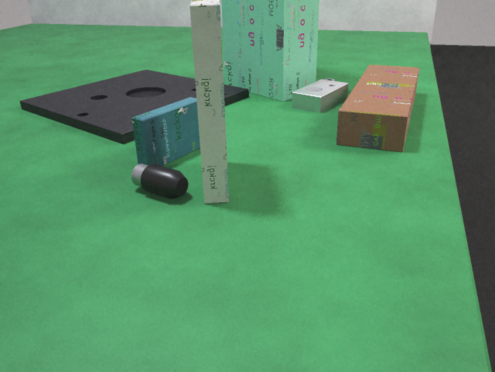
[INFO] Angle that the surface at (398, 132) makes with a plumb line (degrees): 0°
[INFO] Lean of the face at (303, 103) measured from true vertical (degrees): 0°
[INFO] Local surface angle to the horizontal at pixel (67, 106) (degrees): 0°
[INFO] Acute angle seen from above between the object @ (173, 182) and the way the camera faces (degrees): 57°
